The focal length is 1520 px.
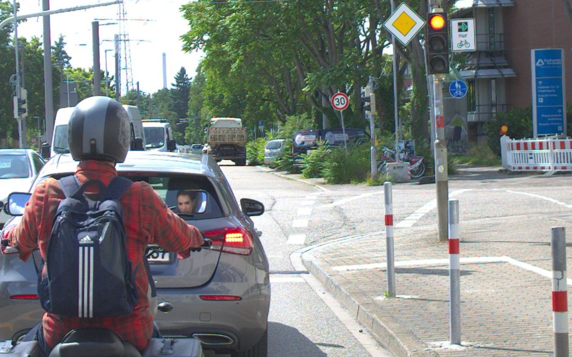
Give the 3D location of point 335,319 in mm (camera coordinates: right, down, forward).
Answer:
(421, 1210, 13107)

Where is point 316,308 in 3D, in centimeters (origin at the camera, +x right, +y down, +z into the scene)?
(28, 120, 1408)

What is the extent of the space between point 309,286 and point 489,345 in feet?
19.6

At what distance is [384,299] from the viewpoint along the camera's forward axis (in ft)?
44.5

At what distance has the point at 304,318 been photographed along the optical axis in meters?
13.2

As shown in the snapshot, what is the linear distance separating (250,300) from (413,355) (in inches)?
67.9

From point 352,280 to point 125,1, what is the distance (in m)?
30.9

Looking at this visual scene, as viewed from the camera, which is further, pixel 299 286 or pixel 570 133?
pixel 570 133

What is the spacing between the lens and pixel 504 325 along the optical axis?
11.4 metres

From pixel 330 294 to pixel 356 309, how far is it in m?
1.33

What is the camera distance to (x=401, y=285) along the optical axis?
14.8m

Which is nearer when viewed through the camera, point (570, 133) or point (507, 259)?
point (507, 259)

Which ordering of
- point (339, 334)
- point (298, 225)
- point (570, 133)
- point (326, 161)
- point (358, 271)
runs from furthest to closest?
point (326, 161) → point (570, 133) → point (298, 225) → point (358, 271) → point (339, 334)

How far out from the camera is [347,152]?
6080cm

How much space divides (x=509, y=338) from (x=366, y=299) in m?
3.07

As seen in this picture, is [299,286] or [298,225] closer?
[299,286]

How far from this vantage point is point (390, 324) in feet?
38.5

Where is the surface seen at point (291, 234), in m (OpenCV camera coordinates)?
(0.08, 0.87, 23.77)

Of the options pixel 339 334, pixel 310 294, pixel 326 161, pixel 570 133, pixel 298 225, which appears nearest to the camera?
pixel 339 334

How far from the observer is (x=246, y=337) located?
9.12 metres

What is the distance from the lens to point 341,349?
11.2 metres

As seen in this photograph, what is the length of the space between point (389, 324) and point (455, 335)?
2.93 ft

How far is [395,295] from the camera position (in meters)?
13.5
